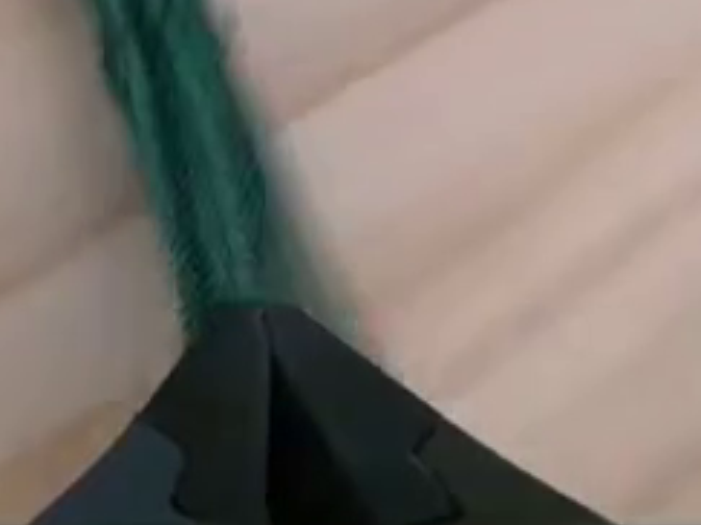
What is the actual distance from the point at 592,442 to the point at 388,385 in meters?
0.109

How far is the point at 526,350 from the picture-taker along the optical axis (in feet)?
0.603

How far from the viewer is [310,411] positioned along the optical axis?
0.266 ft

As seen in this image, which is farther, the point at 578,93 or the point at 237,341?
the point at 578,93

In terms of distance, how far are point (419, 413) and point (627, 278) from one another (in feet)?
0.405

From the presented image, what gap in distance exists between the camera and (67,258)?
0.154 meters

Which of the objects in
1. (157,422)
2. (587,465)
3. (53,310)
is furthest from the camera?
(587,465)

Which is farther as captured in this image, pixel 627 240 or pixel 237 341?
pixel 627 240

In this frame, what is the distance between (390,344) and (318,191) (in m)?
0.030

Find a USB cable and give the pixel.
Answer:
[148, 67]

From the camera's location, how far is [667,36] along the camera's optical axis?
0.210 m

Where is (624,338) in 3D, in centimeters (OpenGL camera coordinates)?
(5.1, -1.4, -19.2)

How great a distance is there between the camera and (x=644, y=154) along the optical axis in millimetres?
202

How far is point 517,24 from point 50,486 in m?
0.128

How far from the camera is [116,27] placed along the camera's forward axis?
156 mm

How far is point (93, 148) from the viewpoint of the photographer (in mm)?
159

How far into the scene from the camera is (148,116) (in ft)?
0.509

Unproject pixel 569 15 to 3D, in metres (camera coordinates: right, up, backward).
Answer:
(0.045, 0.051, -0.202)
